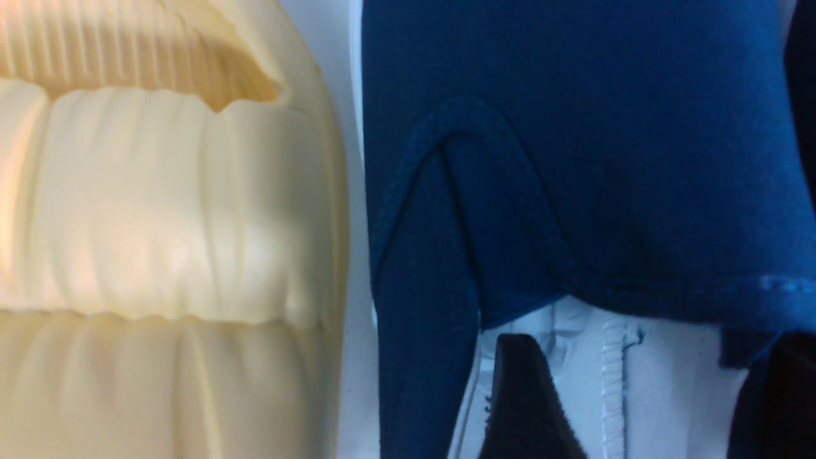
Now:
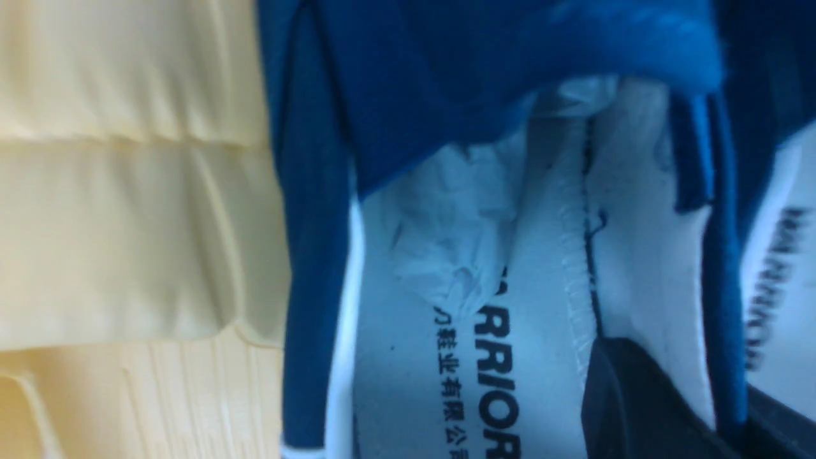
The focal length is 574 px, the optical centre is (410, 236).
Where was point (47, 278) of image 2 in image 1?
out of view
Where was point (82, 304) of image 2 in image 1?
out of view
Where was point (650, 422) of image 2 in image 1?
on the gripper
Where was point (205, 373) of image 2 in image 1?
out of view
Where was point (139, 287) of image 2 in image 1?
out of view
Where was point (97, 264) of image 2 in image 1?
out of view
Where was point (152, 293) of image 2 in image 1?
out of view
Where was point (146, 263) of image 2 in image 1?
out of view
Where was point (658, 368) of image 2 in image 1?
on the gripper
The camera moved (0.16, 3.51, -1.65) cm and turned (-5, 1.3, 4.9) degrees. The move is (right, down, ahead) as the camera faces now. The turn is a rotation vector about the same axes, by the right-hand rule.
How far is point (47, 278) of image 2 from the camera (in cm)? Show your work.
In image 1: out of view, so can't triangulate
Estimated depth: about 11.8 cm
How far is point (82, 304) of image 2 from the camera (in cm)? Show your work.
In image 1: out of view, so can't triangulate
Estimated depth: about 12.1 cm
